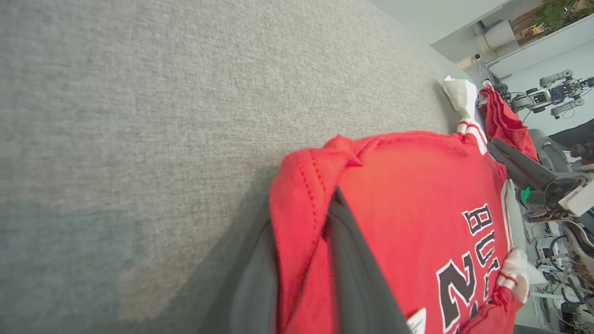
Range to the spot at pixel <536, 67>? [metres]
2.30 m
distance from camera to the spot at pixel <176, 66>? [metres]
0.08 m
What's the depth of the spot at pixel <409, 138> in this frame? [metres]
0.17 m
